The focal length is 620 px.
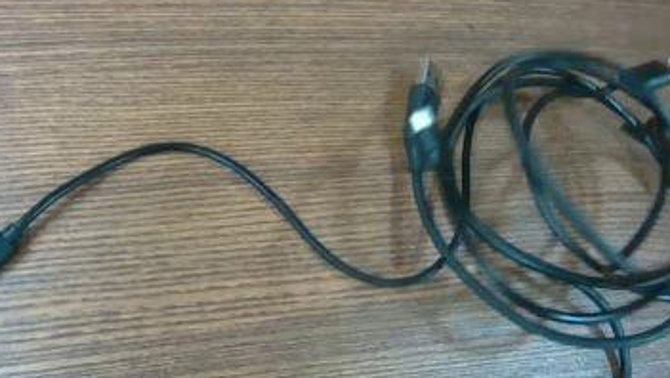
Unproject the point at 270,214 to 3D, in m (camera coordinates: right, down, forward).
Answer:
(-0.025, 0.010, 0.240)

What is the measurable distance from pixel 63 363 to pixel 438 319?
0.455ft

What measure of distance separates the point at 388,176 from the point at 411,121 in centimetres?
2.6

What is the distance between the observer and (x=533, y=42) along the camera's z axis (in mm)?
299

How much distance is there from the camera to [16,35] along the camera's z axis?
23.6 centimetres

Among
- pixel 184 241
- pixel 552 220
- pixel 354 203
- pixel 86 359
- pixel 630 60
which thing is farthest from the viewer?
pixel 630 60

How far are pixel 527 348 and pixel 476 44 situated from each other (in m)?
0.138

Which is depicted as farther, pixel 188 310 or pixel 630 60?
pixel 630 60

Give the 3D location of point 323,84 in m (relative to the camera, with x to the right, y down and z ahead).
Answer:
(-0.005, -0.043, 0.263)

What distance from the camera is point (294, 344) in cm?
22.7

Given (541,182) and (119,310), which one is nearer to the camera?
(119,310)

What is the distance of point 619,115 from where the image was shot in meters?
0.299

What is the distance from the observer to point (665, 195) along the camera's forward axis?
0.957 ft

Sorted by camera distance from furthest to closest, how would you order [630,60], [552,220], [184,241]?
[630,60] → [552,220] → [184,241]

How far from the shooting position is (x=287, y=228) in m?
0.240

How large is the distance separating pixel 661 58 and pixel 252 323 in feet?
0.801

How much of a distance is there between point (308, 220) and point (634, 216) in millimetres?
153

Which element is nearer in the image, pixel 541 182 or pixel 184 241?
pixel 184 241

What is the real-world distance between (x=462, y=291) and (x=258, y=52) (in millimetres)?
129

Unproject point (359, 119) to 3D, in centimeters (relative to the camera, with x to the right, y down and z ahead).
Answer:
(1.0, -2.9, 26.2)

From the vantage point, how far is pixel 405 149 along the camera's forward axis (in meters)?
0.263

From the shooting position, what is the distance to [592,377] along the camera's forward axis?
0.254 m

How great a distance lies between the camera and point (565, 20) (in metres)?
0.308
